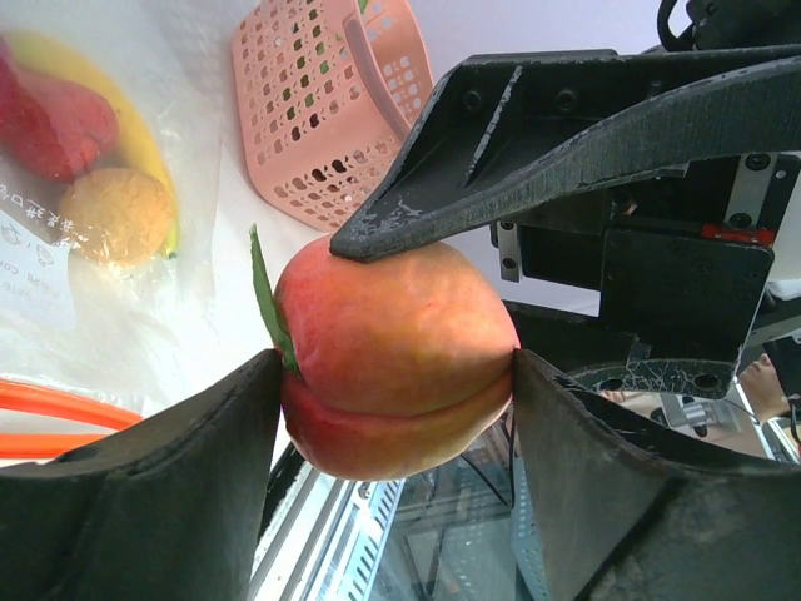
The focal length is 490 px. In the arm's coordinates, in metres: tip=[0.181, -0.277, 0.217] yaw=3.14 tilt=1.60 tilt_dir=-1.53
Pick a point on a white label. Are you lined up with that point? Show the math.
White label: pixel (34, 276)
Where the gripper would land if it went straight down: (27, 498)
Offset right in the image ≈ -0.062 m
Offset up in the image ≈ 0.065 m
Image right, in the arm's axes = (cos(yaw), sin(yaw)) = (cos(3.14), sin(3.14)) = (-1.000, 0.002)
Image up, in the arm's axes = (-sin(yaw), cos(yaw)) = (-0.002, -1.000)
Move = offset right × image right + offset up × image up = -0.062 × (-1.000, 0.002) + 0.065 × (-0.002, -1.000) = (0.062, -0.065) m
New position = tip + move = (0.181, -0.277) + (0.062, -0.065) = (0.243, -0.342) m
Distance to move = √(0.062² + (-0.065)²) = 0.090 m
Lined up (within 0.02 m)? 0.090 ≥ 0.02, so no
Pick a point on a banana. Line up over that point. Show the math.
Banana: pixel (40, 53)
Where the gripper would land if it went straight down: (27, 498)
Offset right in the image ≈ -0.121 m (measured parallel to the ground, though from here the point appears right of the landing spot)
Offset up in the image ≈ 0.219 m
Image right, in the arm's axes = (cos(yaw), sin(yaw)) = (cos(3.14), sin(3.14)) = (-1.000, 0.002)
Image up, in the arm's axes = (-sin(yaw), cos(yaw)) = (-0.002, -1.000)
Move = offset right × image right + offset up × image up = -0.121 × (-1.000, 0.002) + 0.219 × (-0.002, -1.000) = (0.121, -0.219) m
New position = tip + move = (0.181, -0.277) + (0.121, -0.219) = (0.302, -0.496) m
Distance to move = √(0.121² + (-0.219)²) = 0.250 m
Lined up to begin with (within 0.02 m)? 0.250 ≥ 0.02, so no
